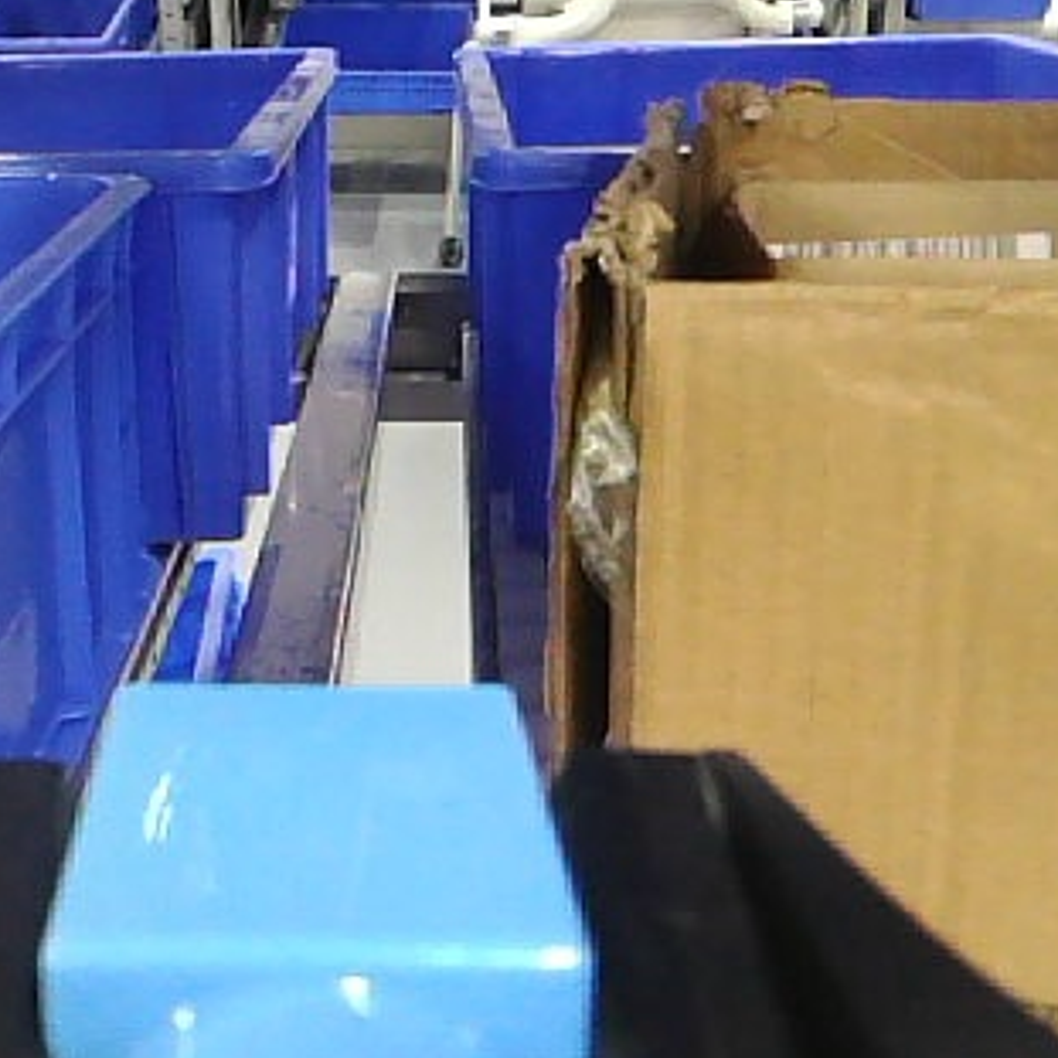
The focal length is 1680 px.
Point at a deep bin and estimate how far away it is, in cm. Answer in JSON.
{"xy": [233, 324], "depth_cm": 69.5}
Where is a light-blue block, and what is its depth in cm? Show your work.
Location: (318, 967)
Endpoints: (42, 989), (590, 989)
Span in pixels = 590 − 42 = 548 px
True span ≈ 2.9 cm
Depth = focal length × true span / span in pixels = 1680 × 2.9 / 548 = 8.9 cm
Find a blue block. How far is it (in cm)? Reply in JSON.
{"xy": [552, 110], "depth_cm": 99.4}
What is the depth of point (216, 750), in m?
0.11
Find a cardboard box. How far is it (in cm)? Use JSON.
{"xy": [1005, 546], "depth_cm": 33.2}
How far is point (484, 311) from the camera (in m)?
0.69
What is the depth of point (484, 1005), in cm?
9.0
